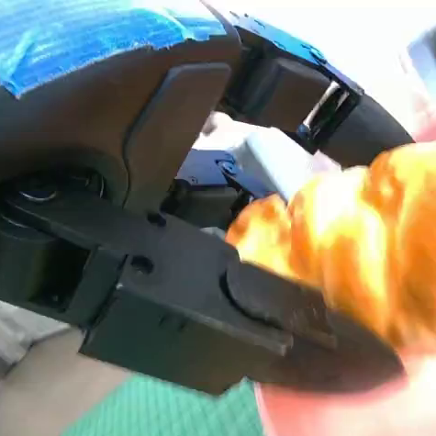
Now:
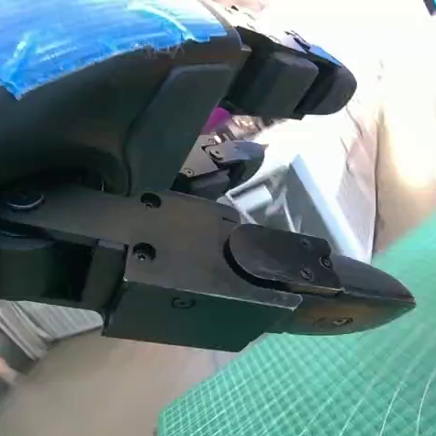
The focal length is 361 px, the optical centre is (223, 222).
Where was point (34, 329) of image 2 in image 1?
[13, 333]
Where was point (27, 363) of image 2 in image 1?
[4, 367]
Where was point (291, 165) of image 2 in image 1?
[251, 149]
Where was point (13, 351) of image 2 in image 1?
out of view
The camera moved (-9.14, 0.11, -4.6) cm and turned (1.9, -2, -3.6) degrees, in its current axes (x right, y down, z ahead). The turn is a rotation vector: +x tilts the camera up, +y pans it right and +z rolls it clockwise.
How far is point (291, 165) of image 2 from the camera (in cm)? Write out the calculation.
In image 1: (251, 149)
Lens distortion: small
Without the rotation = (251, 149) rotated by (-1.9, 2, 3.6) degrees = (268, 163)
Shift in x = 268 - 291 = -23 px
Pixels from centre = 268 - 223 = 45 px
Depth = (focal length · move right - pixels from centre · move ahead) / shift = (361 · (-9.14) - 45 · (-4.6)) / (-23) = (-3299.54 - (-207)) / (-23) = -3092.54 / (-23) = 134.5 cm
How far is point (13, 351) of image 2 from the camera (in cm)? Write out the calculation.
In image 1: out of view, so can't triangulate
Estimated depth ≈ 258.2 cm
